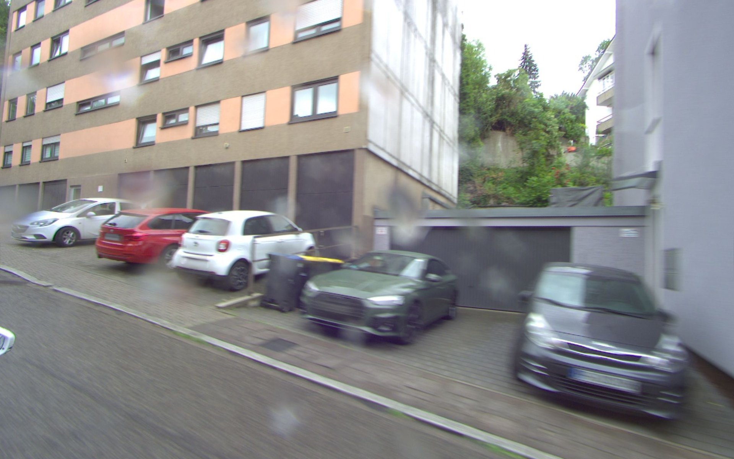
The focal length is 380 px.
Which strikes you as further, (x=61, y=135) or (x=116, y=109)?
(x=61, y=135)

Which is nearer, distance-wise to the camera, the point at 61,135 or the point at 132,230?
the point at 132,230

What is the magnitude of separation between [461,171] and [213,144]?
14.7m

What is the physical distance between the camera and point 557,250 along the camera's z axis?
962 centimetres

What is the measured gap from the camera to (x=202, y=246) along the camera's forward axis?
769 cm

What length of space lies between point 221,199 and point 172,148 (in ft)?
11.1

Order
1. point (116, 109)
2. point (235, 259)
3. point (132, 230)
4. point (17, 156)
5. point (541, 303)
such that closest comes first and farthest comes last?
point (541, 303) → point (235, 259) → point (132, 230) → point (116, 109) → point (17, 156)

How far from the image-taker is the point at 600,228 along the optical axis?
911 centimetres

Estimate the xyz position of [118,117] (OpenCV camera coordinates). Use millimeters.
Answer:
(-11344, -5327, 17114)

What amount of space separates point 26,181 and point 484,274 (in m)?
24.6

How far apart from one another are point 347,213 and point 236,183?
187 inches

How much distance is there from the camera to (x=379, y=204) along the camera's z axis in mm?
12098

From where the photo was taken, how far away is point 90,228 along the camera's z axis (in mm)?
11883

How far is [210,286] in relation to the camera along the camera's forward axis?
805 centimetres

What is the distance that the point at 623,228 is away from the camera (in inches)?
350

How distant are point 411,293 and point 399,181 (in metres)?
8.22

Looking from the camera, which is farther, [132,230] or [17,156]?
[17,156]

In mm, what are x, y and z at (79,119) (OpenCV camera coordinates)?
(-14308, -5710, 18651)

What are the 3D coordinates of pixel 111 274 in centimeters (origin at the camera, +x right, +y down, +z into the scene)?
(-587, 76, 859)

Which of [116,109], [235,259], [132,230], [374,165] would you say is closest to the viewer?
[235,259]

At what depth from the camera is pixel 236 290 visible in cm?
776

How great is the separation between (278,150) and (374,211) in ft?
12.9

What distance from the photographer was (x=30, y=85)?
838 inches
